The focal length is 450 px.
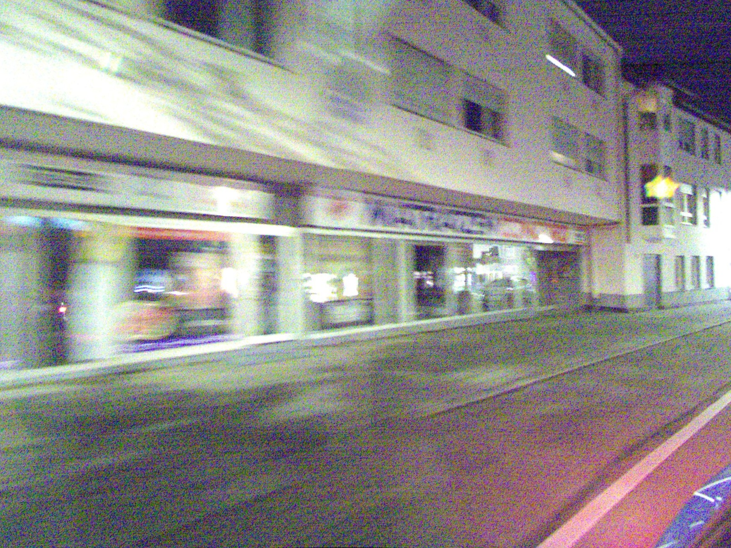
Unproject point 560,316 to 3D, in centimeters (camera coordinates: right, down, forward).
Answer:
(636, 132, 1516)

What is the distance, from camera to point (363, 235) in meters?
10.2

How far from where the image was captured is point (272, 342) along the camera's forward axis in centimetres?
826

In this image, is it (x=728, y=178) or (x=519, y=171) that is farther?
(x=728, y=178)

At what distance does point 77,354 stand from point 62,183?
7.68ft

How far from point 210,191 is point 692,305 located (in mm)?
21366

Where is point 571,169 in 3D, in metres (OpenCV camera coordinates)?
(6.28, -3.08, 14.16)

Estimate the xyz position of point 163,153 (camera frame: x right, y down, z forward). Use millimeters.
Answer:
(-2970, -1699, 6498)

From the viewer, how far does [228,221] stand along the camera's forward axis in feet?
25.2

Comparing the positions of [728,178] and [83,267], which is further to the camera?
[728,178]

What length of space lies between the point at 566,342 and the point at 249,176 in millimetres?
7113

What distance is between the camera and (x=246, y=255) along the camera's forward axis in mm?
7941

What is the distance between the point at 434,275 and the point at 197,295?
42.8 feet

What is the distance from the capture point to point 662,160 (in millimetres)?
17971

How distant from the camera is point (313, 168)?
765cm

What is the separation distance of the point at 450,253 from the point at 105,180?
27.9 ft

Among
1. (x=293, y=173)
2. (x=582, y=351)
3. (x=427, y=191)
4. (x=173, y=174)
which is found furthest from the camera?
(x=427, y=191)

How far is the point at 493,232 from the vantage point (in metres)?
13.4

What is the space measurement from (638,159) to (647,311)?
568cm

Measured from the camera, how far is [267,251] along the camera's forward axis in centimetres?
824

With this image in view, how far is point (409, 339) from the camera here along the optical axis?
9.80 metres

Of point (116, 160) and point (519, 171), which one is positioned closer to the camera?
point (116, 160)

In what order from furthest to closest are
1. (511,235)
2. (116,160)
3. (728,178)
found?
(728,178) → (511,235) → (116,160)
